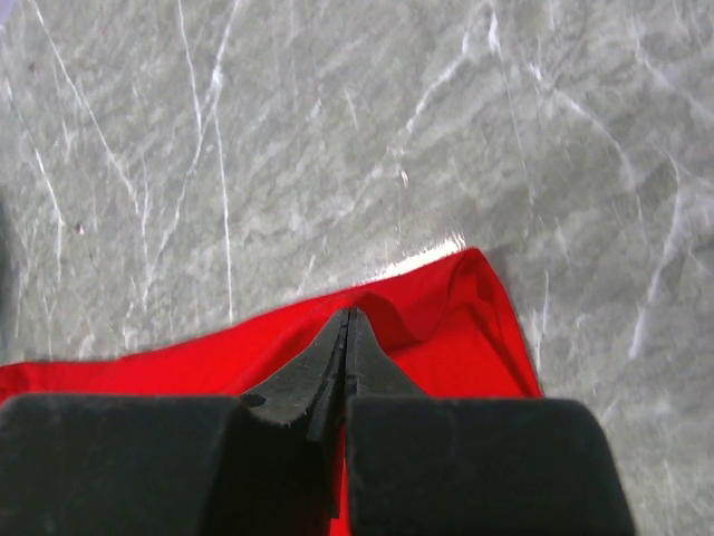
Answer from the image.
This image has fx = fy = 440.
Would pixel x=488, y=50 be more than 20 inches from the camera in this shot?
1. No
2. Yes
1
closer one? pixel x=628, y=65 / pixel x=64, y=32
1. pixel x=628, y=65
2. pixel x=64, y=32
1
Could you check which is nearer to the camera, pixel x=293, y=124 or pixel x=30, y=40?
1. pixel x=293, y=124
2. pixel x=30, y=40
1
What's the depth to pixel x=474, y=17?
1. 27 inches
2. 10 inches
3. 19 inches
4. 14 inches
2
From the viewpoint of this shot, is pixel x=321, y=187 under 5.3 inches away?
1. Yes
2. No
2
